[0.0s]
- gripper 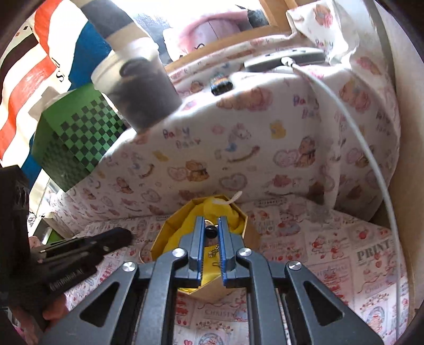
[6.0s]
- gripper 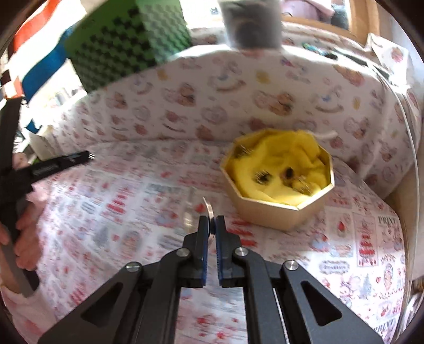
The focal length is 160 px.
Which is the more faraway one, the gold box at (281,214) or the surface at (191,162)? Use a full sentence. Comparing the gold box at (281,214) with the surface at (191,162), the object at greater depth is the surface at (191,162).
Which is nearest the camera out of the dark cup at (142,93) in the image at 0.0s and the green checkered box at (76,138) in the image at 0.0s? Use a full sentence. Depth-wise, of the dark cup at (142,93) in the image at 0.0s and the green checkered box at (76,138) in the image at 0.0s, the nearer is the dark cup.
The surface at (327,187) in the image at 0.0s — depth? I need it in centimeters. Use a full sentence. The range from the camera to the surface at (327,187) in the image at 0.0s is 15.2 centimetres.
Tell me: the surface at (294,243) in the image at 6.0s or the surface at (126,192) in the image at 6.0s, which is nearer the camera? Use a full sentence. Of the two, the surface at (294,243) in the image at 6.0s and the surface at (126,192) in the image at 6.0s, the one nearest the camera is the surface at (294,243) in the image at 6.0s.
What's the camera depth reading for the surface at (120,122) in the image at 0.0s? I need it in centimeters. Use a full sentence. The surface at (120,122) in the image at 0.0s has a depth from the camera of 27.1 centimetres.
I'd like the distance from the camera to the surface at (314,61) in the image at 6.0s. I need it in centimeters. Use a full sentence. The scene depth at the surface at (314,61) in the image at 6.0s is 11.5 centimetres.
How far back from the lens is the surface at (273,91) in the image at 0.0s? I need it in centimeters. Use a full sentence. The distance from the camera to the surface at (273,91) in the image at 0.0s comes out to 11.5 centimetres.
